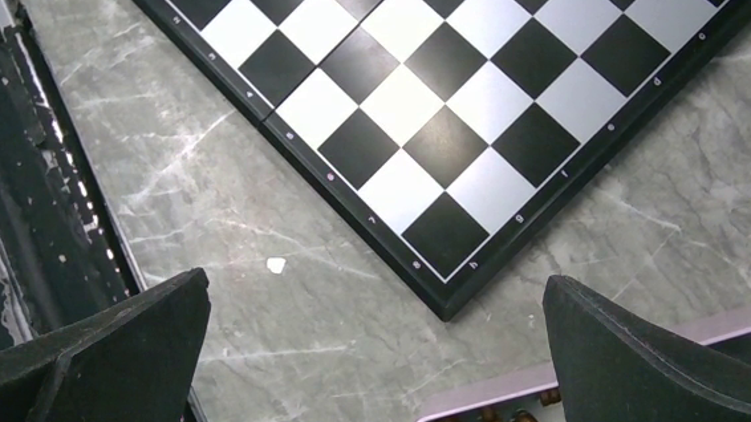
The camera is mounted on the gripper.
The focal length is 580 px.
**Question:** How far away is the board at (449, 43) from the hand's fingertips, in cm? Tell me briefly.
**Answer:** Something like 18.6 cm.

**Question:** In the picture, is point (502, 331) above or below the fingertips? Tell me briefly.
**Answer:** Point (502, 331) appears below the fingertips in the picture.

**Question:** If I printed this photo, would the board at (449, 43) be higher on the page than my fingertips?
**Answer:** Yes.

